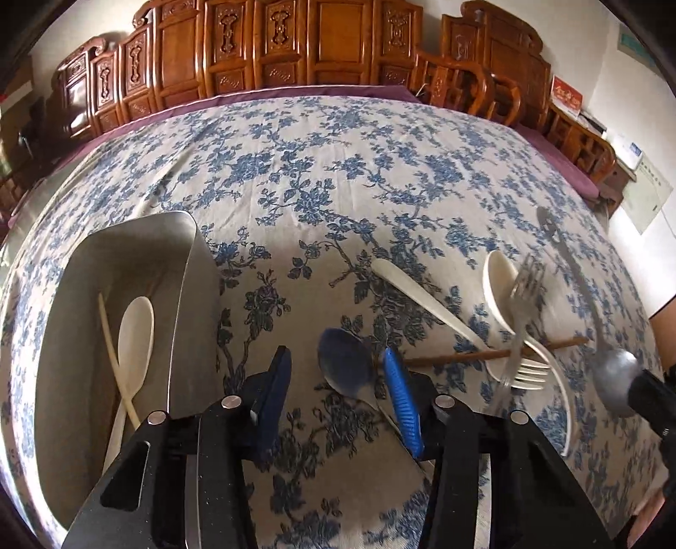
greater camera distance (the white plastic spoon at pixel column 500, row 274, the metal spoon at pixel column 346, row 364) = the white plastic spoon
